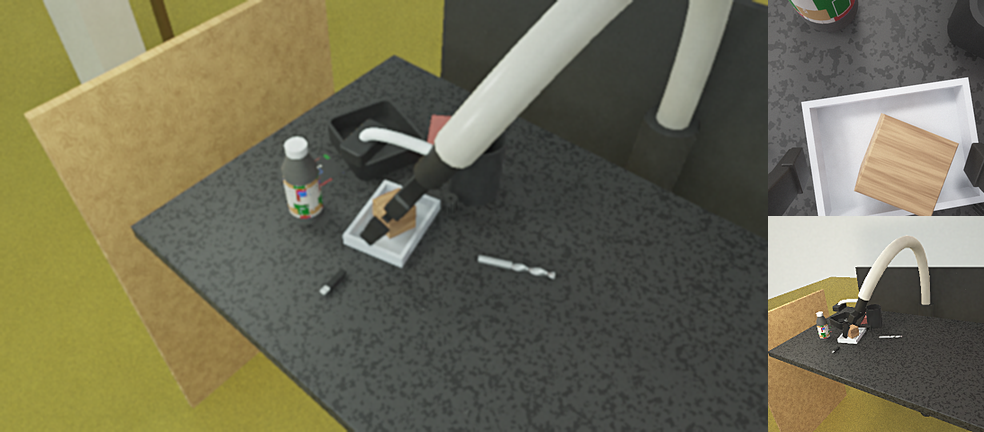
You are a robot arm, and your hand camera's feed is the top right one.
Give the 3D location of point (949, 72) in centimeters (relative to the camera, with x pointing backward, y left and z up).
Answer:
(-14.9, -6.5, 3.1)

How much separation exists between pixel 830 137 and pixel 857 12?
0.109m

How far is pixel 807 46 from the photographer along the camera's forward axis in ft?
0.487

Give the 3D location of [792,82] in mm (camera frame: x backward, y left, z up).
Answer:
(-148, 71, 22)

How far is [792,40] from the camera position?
0.148 metres

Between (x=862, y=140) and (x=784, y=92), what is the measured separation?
0.078 metres

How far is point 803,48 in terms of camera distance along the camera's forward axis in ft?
0.487

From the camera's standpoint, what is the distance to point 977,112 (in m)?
0.148

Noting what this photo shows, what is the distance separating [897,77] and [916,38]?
0.124 feet

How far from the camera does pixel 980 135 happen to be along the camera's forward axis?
5.83 inches

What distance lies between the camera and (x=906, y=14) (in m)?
0.149

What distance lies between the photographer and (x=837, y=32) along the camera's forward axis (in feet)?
0.488

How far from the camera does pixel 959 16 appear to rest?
0.127 meters

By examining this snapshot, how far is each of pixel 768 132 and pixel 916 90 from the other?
12.7 centimetres

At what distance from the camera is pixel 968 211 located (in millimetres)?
147

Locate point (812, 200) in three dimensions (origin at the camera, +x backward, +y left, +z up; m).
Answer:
(-0.146, 0.053, -0.078)

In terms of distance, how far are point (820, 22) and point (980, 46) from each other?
0.127 meters
